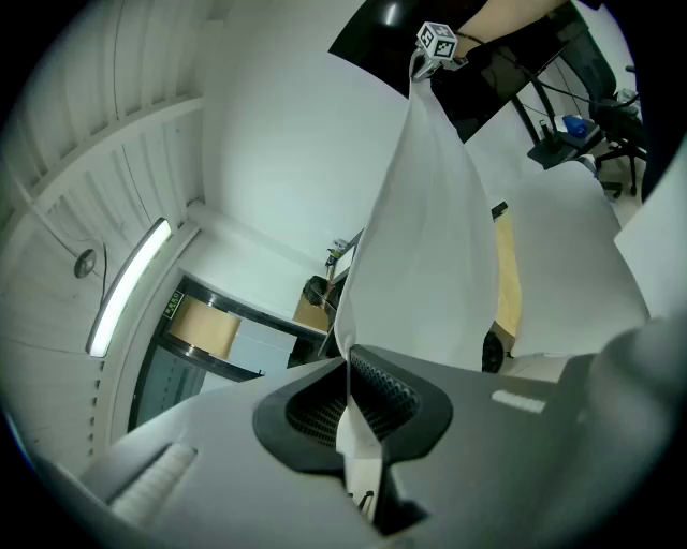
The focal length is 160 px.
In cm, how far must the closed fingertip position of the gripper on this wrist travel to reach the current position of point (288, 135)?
144.8

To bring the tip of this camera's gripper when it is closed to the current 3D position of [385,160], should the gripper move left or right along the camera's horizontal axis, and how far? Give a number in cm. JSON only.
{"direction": "right", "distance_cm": 28.2}

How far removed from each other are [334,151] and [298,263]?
4.558 ft

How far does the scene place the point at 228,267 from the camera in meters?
1.831

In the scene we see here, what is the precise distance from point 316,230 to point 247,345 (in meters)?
1.748

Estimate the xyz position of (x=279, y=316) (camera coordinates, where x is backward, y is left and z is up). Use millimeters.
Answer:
(-2046, 904, -666)

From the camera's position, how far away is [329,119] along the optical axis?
0.877 meters

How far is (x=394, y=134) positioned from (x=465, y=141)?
54.4 centimetres

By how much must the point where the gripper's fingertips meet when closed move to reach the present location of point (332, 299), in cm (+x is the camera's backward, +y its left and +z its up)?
(-76.3, 8.7, -12.2)

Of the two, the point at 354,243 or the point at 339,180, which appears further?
the point at 354,243

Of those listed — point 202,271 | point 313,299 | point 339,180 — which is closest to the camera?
point 313,299

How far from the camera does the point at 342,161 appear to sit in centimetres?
111.7

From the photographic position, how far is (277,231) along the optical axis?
6.087ft

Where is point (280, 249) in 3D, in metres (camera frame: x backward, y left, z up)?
(-1.990, 0.846, 0.237)

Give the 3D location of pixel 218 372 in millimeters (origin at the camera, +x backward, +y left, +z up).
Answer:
(-1478, 1578, -1298)

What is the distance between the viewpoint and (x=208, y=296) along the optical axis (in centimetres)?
178.5

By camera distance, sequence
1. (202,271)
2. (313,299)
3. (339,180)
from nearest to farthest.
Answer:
(313,299)
(339,180)
(202,271)

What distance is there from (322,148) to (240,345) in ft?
7.801

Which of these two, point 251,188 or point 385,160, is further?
point 251,188

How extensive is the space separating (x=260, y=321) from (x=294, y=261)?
3.249ft

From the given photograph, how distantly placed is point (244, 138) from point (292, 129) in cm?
46.4

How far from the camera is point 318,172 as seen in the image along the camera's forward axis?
3.997 feet

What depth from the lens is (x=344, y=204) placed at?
4.710 ft

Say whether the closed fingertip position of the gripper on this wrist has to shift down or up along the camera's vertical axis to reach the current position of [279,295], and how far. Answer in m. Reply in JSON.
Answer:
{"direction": "down", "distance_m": 0.318}

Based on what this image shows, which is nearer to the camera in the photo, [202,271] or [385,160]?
[385,160]

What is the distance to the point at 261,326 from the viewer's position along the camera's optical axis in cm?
202.5

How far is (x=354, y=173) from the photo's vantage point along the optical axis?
118.3 cm
